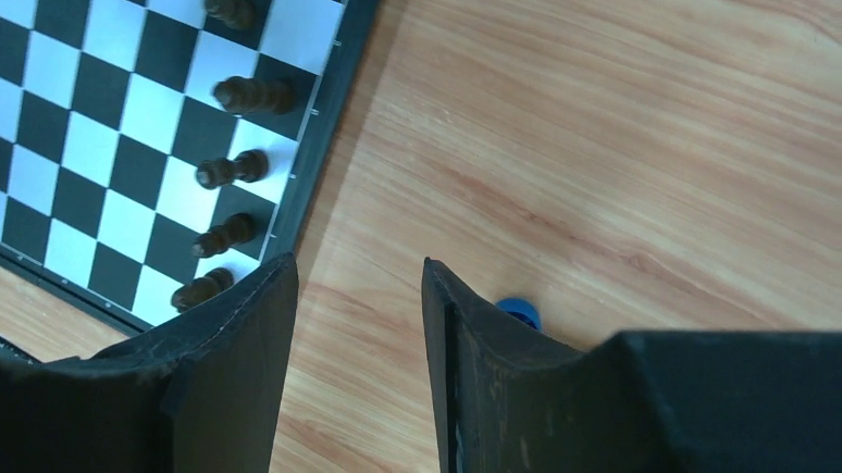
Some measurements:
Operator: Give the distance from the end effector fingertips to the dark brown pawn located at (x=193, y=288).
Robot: roughly 131 mm
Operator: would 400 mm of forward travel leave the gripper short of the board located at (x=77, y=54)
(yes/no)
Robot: no
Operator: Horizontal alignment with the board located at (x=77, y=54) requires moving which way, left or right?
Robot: left
